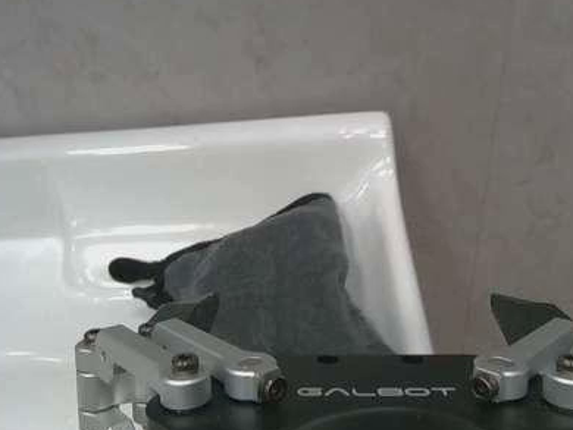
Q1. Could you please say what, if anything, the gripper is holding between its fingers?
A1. The gripper's fingers are open, and it does not appear to be holding anything.

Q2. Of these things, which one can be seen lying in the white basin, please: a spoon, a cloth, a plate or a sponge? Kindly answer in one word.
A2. Cloth

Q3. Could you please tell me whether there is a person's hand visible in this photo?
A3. No, there is no person's hand visible in the photo.

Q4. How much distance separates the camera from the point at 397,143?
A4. around 38.9 centimetres

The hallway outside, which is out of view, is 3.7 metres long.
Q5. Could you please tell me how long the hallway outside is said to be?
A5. The hallway outside is said to be 3.7 metres long.

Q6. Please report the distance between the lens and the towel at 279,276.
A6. around 29.0 centimetres

